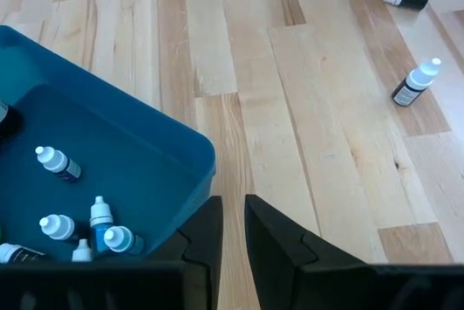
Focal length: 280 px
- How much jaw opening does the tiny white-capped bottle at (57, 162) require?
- 17 mm
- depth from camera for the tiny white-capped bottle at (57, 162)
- 226 mm
